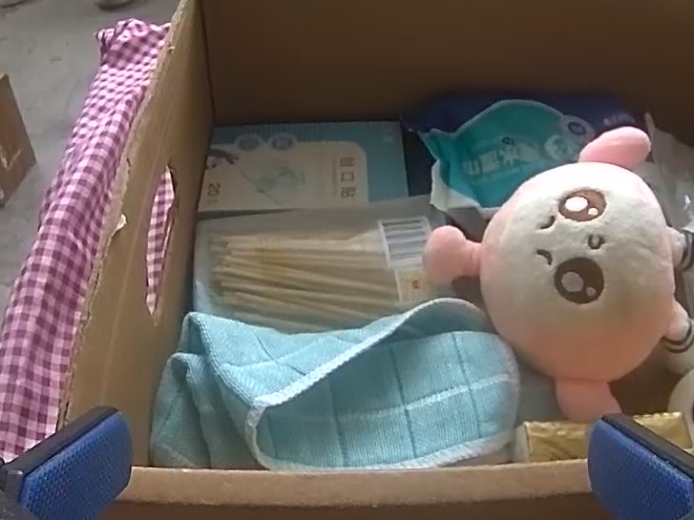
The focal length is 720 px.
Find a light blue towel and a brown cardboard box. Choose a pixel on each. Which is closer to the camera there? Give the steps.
Light blue towel: pixel (408, 389), depth ≈ 28.4 cm
Brown cardboard box: pixel (264, 41), depth ≈ 37.6 cm
Comparison: 28.4 < 37.6
Closer: light blue towel
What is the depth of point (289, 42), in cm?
37.6
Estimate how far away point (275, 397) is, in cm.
25.2
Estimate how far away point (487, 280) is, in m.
0.304
